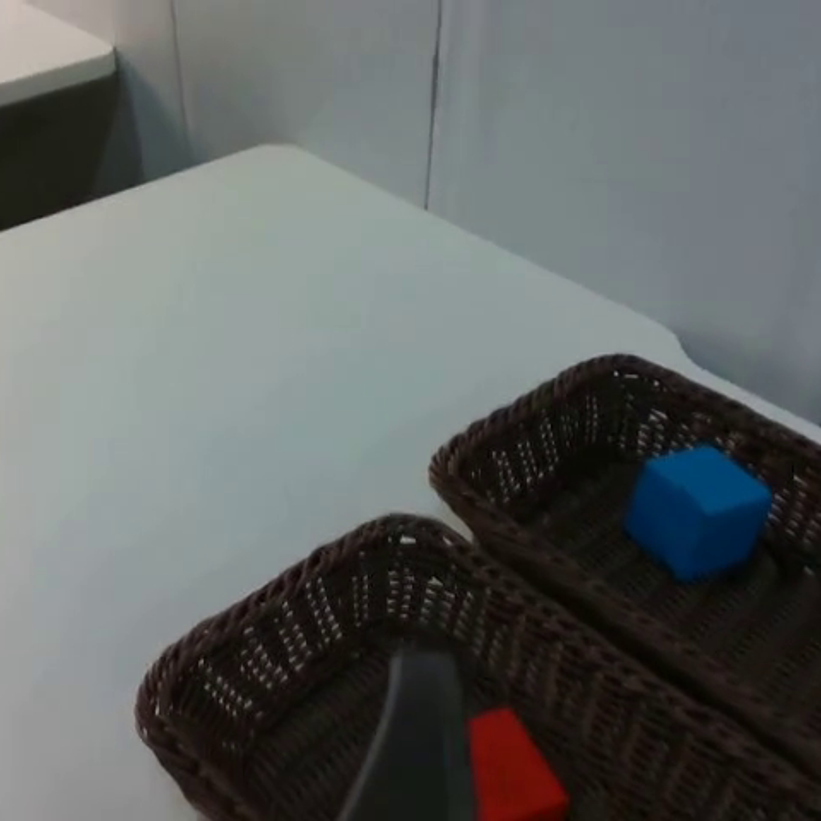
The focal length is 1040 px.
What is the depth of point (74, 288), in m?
0.86
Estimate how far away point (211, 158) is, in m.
1.21
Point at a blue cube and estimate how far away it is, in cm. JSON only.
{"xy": [696, 513], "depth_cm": 55.2}
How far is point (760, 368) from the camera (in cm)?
77.2
